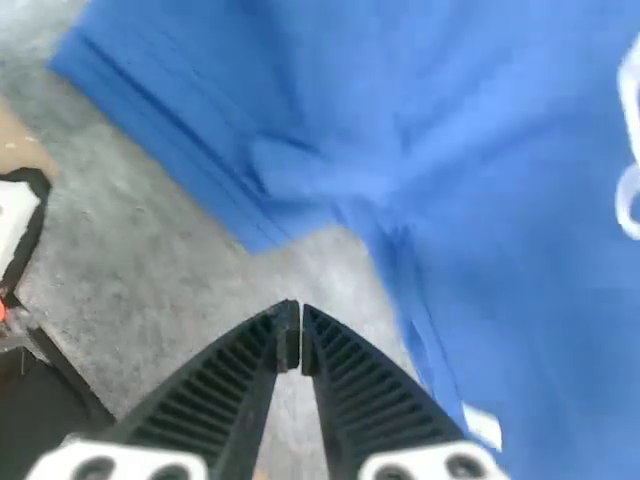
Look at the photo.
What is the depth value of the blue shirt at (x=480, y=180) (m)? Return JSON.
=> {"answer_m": 0.187}
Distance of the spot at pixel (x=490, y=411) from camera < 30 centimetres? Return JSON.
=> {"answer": true}
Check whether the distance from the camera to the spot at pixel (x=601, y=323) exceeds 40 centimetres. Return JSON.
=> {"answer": false}
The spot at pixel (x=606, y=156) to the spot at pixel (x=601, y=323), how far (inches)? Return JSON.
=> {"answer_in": 3.2}
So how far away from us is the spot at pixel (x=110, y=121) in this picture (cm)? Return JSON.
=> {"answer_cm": 17.8}
